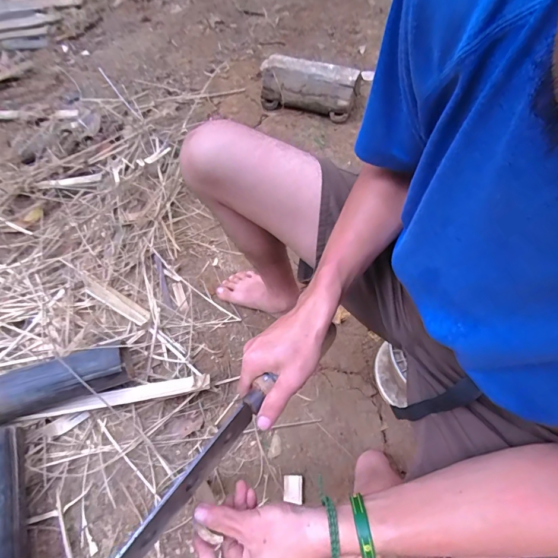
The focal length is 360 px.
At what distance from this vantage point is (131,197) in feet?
3.170

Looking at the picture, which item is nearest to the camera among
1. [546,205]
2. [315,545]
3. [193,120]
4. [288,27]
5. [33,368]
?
[546,205]

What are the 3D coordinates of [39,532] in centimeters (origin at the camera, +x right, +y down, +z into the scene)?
(-45.2, 47.9, 67.1)

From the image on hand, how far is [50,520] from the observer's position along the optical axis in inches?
26.76

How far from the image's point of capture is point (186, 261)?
0.944m

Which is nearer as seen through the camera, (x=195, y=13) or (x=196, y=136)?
(x=196, y=136)

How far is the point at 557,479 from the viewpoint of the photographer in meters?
0.294

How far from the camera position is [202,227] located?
3.263 feet

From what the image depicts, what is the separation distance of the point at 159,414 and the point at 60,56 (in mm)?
1448

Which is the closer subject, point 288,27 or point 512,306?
point 512,306

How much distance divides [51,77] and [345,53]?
1106 mm

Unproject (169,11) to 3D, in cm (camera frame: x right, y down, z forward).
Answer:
(-48.7, -118.9, 158.1)

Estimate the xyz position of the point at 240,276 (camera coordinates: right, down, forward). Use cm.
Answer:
(-9.8, -0.5, 90.7)

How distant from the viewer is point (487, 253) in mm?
277

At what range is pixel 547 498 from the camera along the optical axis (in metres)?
0.290

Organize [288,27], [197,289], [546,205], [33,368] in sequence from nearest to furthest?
[546,205] < [33,368] < [197,289] < [288,27]

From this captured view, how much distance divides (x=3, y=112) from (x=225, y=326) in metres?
1.153

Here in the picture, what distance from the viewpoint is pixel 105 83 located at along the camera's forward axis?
4.273 ft

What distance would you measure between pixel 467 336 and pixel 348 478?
496 millimetres

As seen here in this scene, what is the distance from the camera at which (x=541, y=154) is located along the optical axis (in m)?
0.199

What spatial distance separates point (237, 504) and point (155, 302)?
1.882 ft

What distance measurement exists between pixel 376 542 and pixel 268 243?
0.440 meters

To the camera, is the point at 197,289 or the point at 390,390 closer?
the point at 390,390
